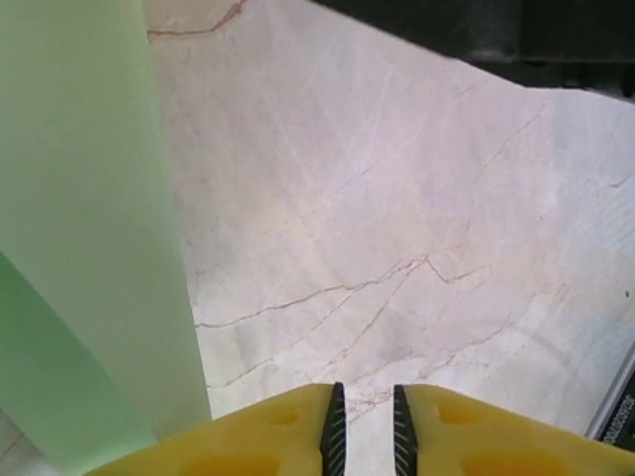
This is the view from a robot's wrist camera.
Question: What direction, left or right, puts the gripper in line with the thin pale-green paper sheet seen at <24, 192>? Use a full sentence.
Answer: For alignment with the thin pale-green paper sheet seen at <24, 192>, the direction of travel is left.

